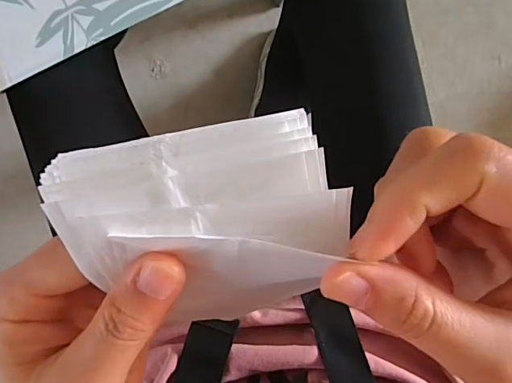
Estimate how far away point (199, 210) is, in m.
0.126
